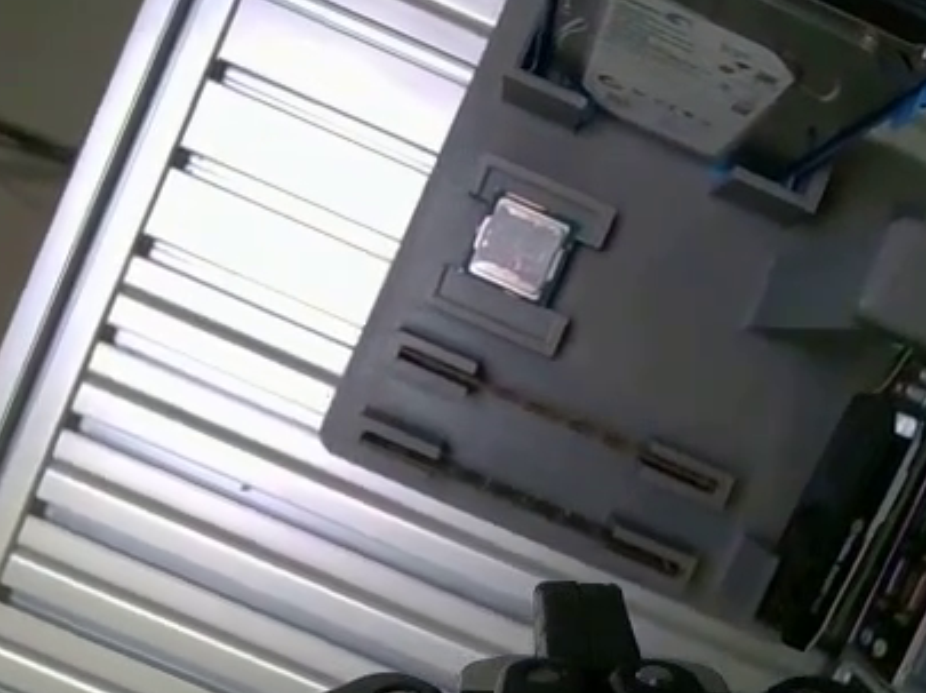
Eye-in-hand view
For this image, determine the depth of the processor chip at pixel (520,248). Roughly is fine. 0.36 m
What would you say the width of the processor chip at pixel (520,248) is? Roughly is fine. 0.04 m
